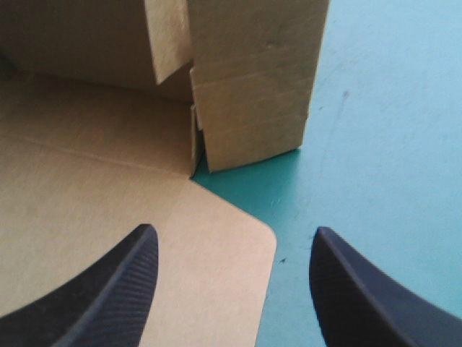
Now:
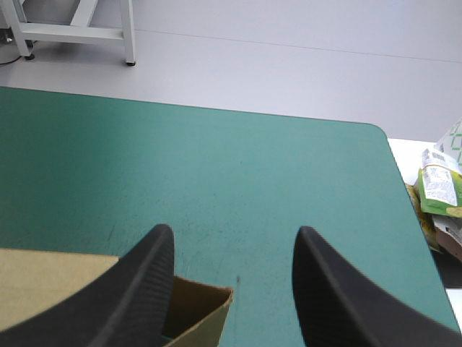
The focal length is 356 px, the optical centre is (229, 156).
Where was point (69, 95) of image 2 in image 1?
out of view
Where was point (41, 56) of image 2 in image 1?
out of view
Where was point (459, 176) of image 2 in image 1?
out of view
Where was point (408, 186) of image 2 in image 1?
out of view
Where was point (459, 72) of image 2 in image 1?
out of view
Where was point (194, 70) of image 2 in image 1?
out of view
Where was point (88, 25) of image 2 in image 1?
out of view
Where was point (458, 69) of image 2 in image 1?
out of view
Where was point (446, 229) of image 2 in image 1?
out of view
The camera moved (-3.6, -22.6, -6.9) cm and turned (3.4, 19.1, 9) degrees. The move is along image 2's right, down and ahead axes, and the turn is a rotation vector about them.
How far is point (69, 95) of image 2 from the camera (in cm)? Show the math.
Match in image 1: out of view, so can't triangulate
Estimated depth ≈ 70.9 cm
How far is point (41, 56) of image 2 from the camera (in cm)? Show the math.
Match in image 1: out of view, so can't triangulate
Estimated depth ≈ 164.7 cm
